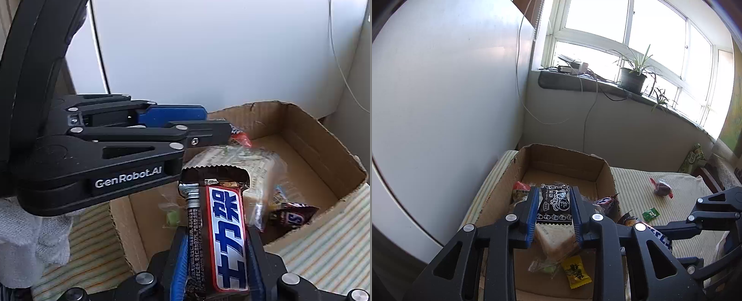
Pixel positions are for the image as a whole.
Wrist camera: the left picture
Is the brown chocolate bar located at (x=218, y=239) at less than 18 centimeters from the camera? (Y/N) Y
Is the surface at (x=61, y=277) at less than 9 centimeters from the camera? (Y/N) N
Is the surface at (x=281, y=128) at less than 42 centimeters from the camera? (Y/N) Y
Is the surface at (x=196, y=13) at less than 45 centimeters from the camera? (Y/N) Y
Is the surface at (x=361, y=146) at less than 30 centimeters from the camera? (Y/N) N
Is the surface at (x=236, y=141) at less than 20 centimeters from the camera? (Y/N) N
